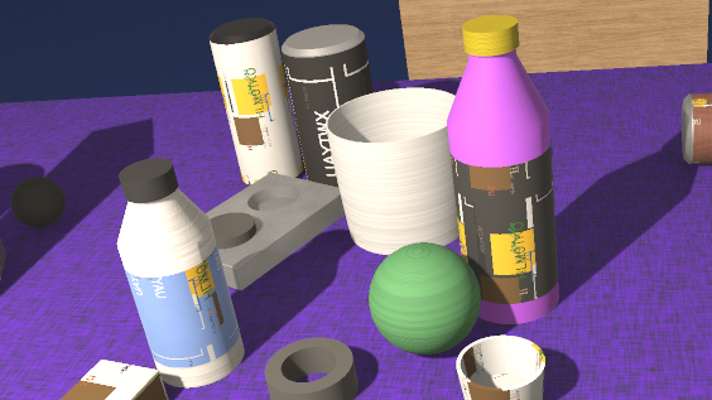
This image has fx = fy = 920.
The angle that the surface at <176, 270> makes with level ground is 89°.
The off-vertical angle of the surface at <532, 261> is 0°.
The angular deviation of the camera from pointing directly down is 63°.
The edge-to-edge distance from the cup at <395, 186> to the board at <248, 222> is 1.0 cm.
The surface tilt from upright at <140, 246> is 28°.
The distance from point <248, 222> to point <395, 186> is 12.1 cm.
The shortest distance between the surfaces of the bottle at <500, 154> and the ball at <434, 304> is 0.5 cm.
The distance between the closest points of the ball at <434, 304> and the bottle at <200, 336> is 8.4 cm.
